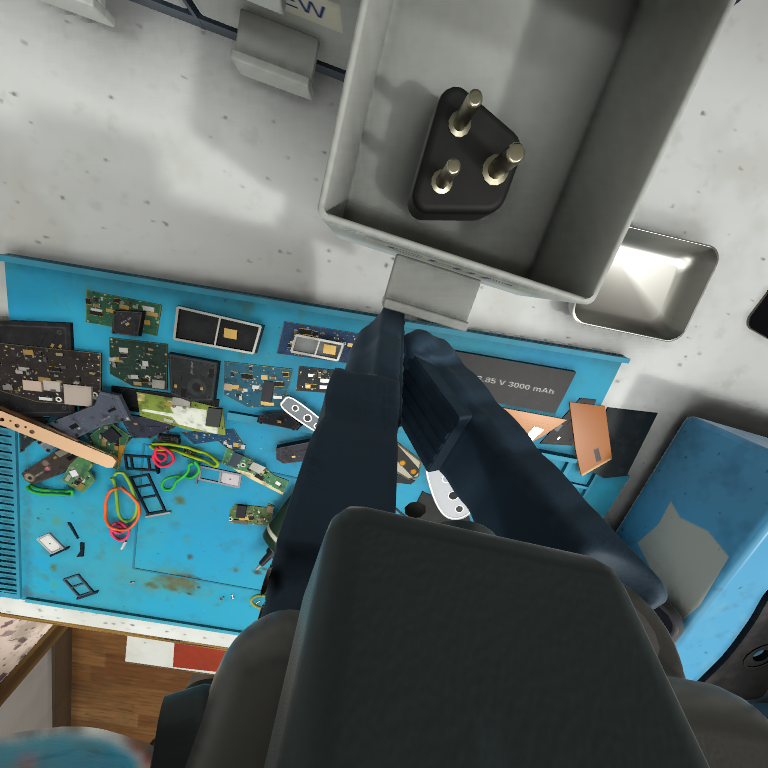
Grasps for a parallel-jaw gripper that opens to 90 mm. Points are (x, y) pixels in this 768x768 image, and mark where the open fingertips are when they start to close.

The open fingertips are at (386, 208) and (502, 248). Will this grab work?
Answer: No

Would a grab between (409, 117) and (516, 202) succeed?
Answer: Yes

